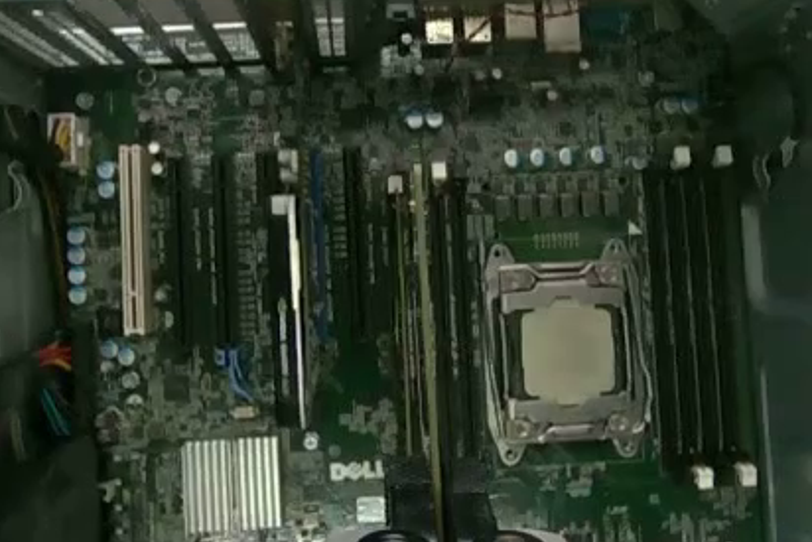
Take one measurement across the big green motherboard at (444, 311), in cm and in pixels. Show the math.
Real span: about 30.3 cm
Endpoints: (94, 337), (733, 290)
Apparent span = sqrt((733 - 94)^2 + (337 - 290)^2) = 641 px
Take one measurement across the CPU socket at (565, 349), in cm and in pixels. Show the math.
Real span: about 8.3 cm
Endpoints: (560, 262), (571, 439)
Apparent span = sqrt((571 - 560)^2 + (439 - 262)^2) = 177 px
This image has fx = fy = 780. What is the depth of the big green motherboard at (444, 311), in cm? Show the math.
Depth = focal length * real span / apparent span = 780 * 30.3 / 641 = 36.9 cm
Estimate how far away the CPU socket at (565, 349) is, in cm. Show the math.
Depth = focal length * real span / apparent span = 780 * 8.3 / 177 = 36.6 cm
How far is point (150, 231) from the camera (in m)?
0.36
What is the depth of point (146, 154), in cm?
36.4
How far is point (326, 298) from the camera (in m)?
0.37
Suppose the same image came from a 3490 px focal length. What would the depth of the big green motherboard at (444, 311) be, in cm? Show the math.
Depth = focal length * real span / apparent span = 3490 * 30.3 / 641 = 165.0 cm
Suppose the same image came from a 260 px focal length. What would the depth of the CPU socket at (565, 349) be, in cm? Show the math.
Depth = focal length * real span / apparent span = 260 * 8.3 / 177 = 12.2 cm
